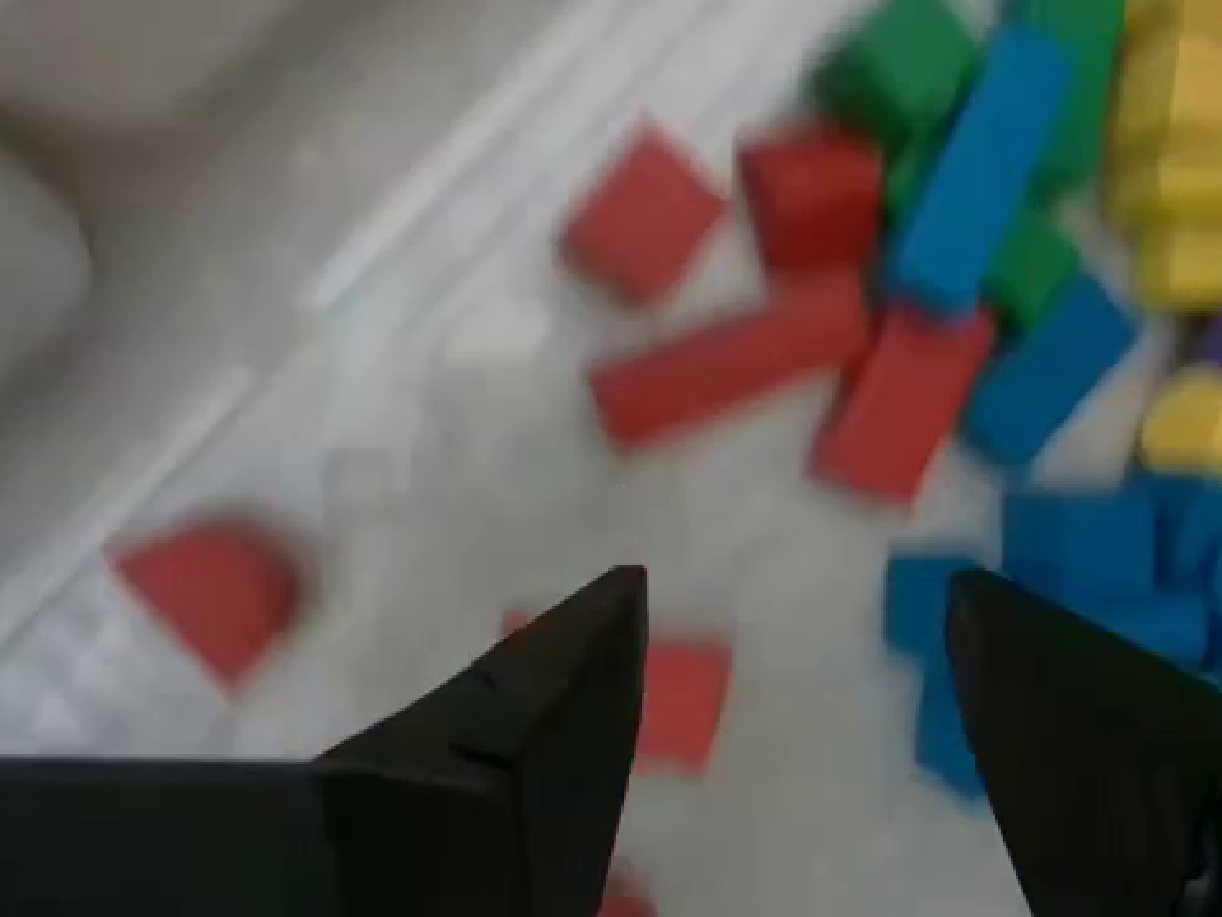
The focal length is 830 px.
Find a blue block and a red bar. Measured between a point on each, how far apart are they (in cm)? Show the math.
Blue block: pixel (940, 253), depth ≈ 21.1 cm
Red bar: pixel (665, 390), depth ≈ 20.9 cm
Gap across the image ≈ 7.9 cm
Depth gap = 21.1 - 20.9 = 0.2 cm
Total distance = √(gap across the image² + depth gap²) = √(7.9² + 0.2²) = 7.9 cm
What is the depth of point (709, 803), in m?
0.238
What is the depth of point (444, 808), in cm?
5.0
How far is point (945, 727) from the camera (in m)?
0.243
